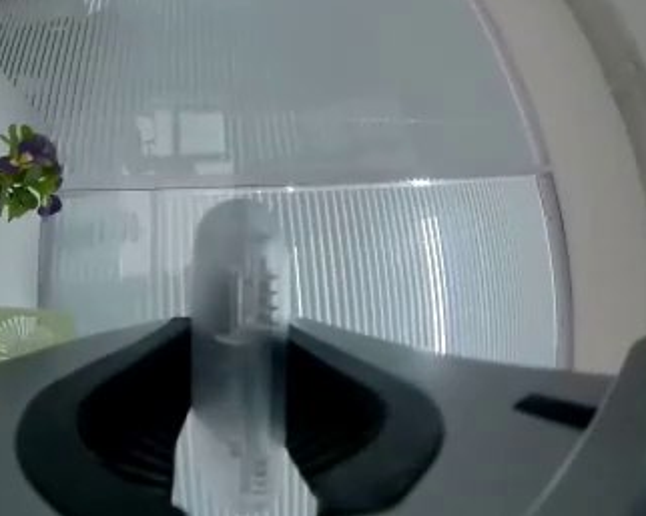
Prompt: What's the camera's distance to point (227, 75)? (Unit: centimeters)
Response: ~57.7cm.

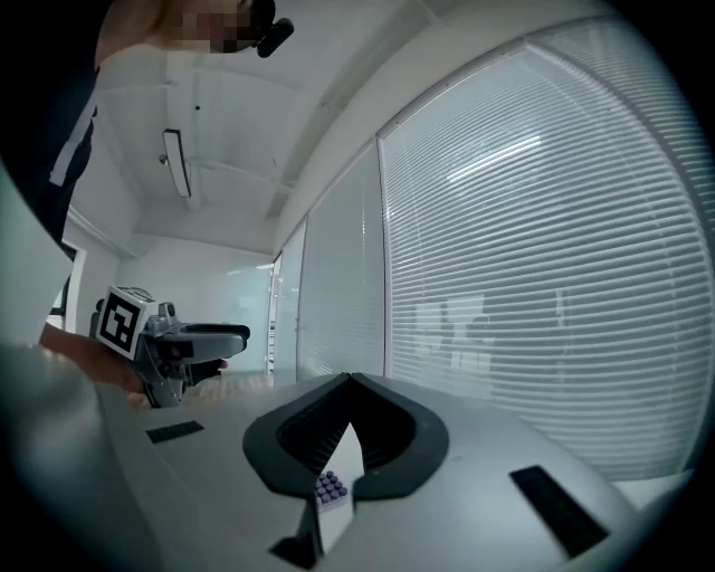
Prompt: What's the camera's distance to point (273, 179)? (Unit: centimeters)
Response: ~206.7cm.

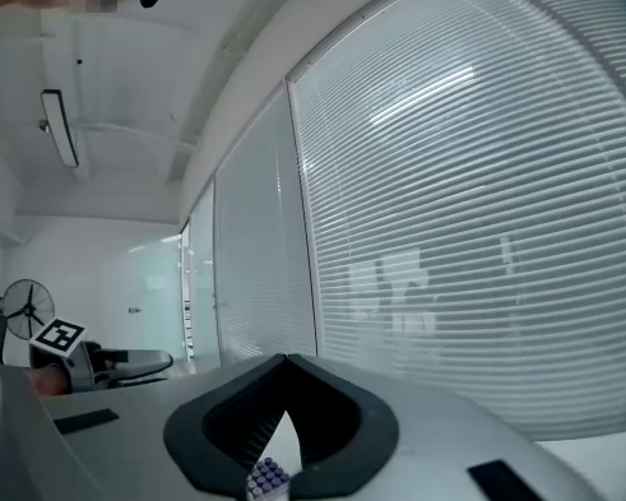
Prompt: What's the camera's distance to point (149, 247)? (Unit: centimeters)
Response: ~222.1cm.

